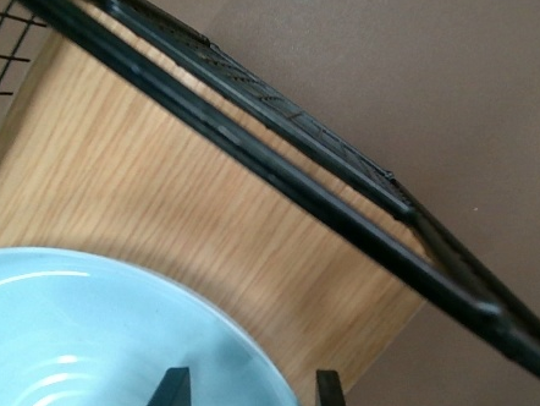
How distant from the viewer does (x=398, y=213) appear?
11.7 cm

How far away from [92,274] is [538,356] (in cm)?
13.7

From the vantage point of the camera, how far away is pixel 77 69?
0.512ft

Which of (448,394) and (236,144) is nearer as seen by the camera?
(236,144)

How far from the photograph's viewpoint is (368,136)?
309 mm

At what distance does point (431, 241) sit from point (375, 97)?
219 millimetres

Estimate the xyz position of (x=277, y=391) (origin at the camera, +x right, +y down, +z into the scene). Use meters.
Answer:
(0.003, 0.064, 0.157)

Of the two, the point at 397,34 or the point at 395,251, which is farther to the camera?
the point at 397,34

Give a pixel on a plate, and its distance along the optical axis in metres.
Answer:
(38, 346), 0.169 metres

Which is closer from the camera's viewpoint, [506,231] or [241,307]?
[241,307]

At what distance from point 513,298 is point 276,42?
227 mm

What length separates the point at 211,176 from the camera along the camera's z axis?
159 millimetres

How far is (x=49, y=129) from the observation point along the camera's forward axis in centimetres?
16.2

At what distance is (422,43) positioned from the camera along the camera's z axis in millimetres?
294

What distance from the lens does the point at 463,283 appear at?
6.9 centimetres

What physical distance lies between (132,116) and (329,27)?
0.599ft

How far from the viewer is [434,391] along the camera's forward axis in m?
0.336

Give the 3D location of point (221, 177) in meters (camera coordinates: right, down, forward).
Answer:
(-0.016, -0.008, 0.158)
